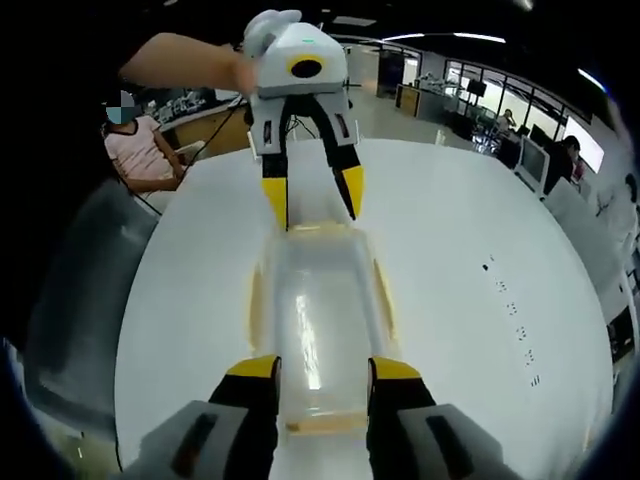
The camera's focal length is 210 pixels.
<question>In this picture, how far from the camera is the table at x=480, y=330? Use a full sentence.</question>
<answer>The distance between the lens and the table at x=480, y=330 is 20.5 centimeters.</answer>
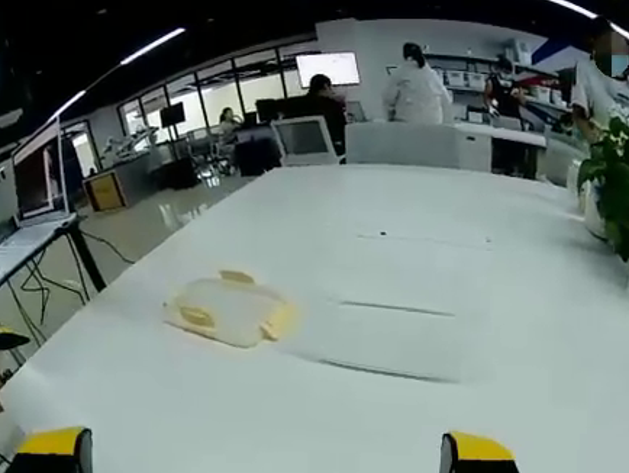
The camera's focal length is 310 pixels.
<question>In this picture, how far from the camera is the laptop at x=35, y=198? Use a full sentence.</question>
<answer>The distance between the lens and the laptop at x=35, y=198 is 52.6 centimeters.</answer>
